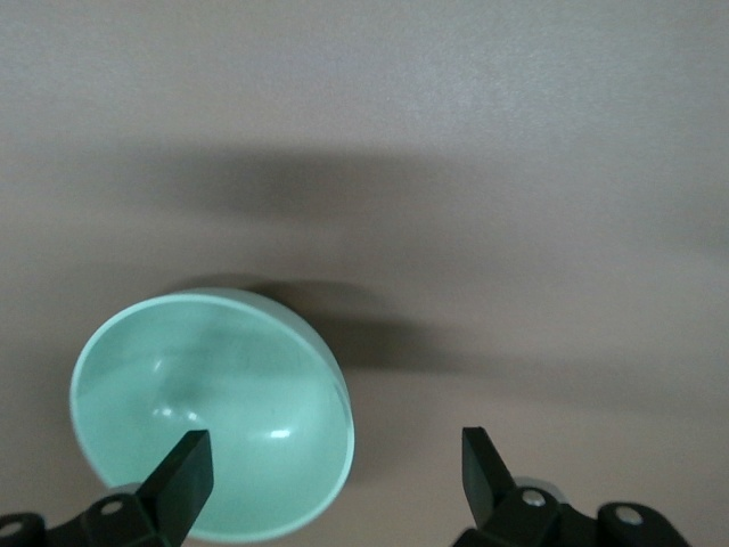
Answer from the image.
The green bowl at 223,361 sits 11.0 cm from the gripper's fingertips.
